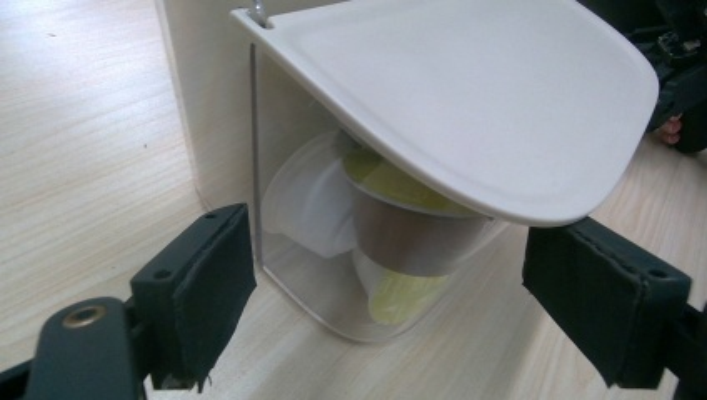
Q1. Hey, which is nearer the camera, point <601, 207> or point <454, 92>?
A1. Point <454, 92>

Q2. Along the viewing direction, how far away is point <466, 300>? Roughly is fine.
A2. 19 cm

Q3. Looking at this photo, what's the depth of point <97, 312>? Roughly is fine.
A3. 6 cm

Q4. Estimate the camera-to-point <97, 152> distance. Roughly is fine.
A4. 20 cm

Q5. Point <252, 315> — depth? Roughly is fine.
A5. 16 cm

